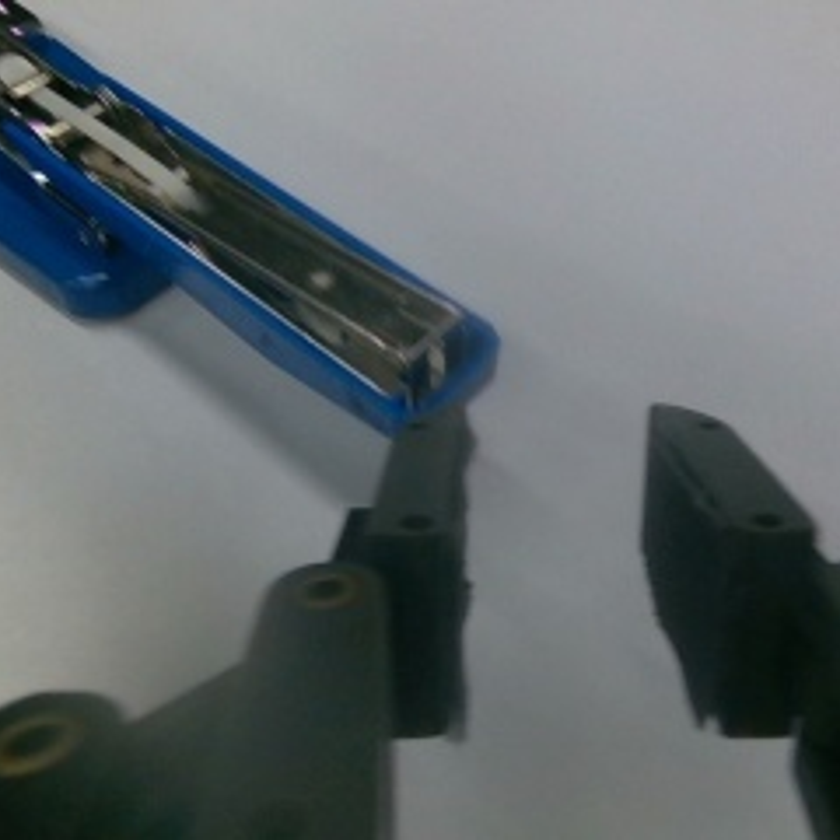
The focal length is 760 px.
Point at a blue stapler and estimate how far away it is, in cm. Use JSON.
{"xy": [117, 208], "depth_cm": 14.8}
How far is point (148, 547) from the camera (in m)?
0.142
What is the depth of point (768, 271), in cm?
19.2
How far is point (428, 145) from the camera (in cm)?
20.8
